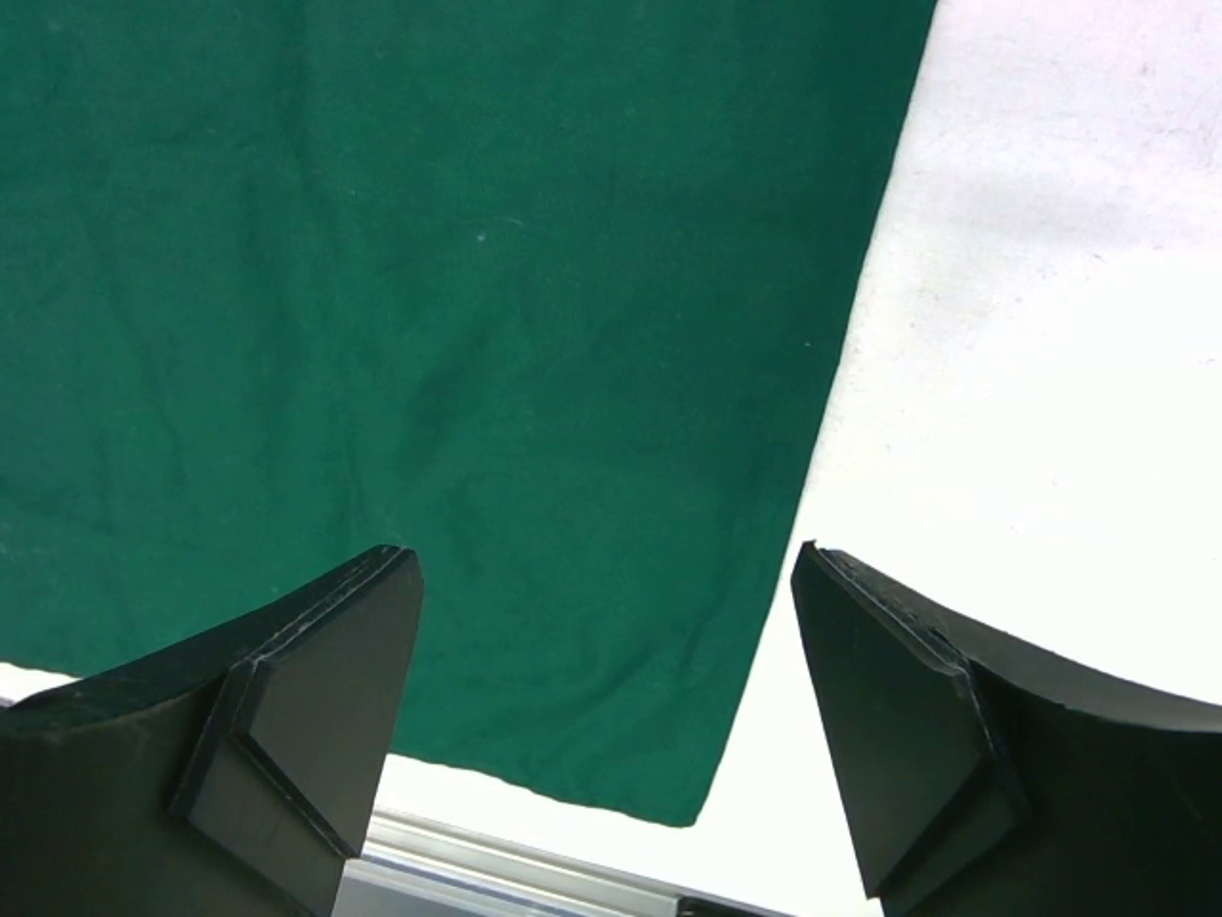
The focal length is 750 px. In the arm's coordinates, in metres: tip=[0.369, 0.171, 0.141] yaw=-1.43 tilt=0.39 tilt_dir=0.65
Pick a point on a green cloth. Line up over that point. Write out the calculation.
Green cloth: pixel (478, 285)
Going straight down, the gripper lands at: (672, 323)
Gap right in the image ≈ -0.069 m
Gap up in the image ≈ 0.010 m
Image right, in the arm's axes = (cos(yaw), sin(yaw)) = (cos(-1.43), sin(-1.43)) = (0.140, -0.990)
Image up, in the arm's axes = (-sin(yaw), cos(yaw)) = (0.990, 0.140)
Move = gap right × image right + gap up × image up = -0.069 × (0.140, -0.990) + 0.010 × (0.990, 0.140) = (0.000, 0.070) m
Goal = tip + move = (0.369, 0.171) + (0.000, 0.070) = (0.369, 0.241) m
Distance to move = √(0.000² + 0.070²) = 0.070 m
Lined up before moving (within 0.02 m)? 0.070 ≥ 0.02, so no
